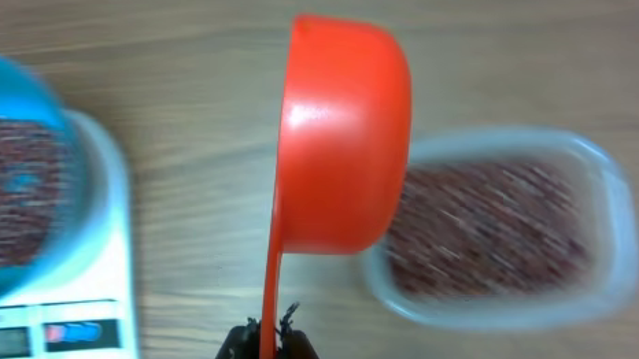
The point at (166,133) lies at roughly 36.5 centimeters from the camera.
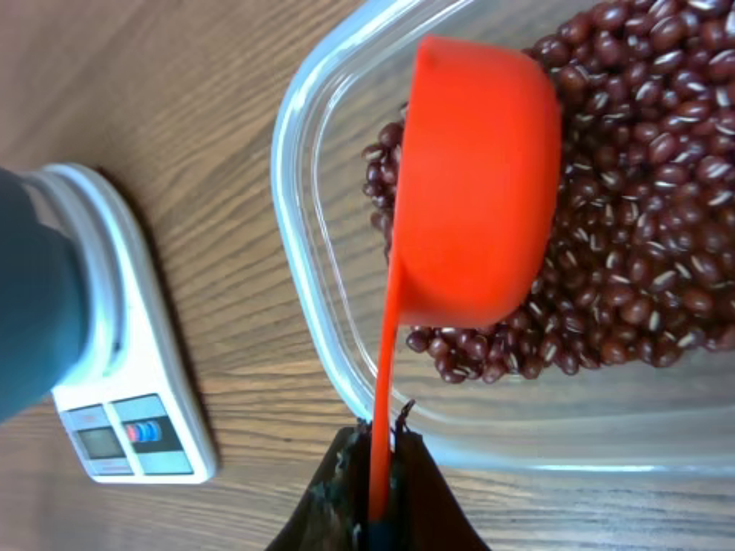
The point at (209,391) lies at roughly 30.8 centimeters from the camera.
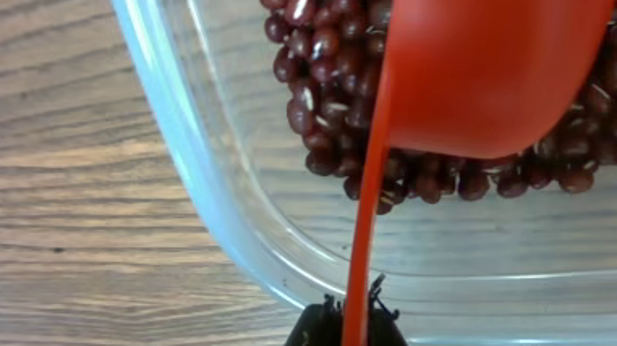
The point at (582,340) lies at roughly 18.2 centimeters from the camera.
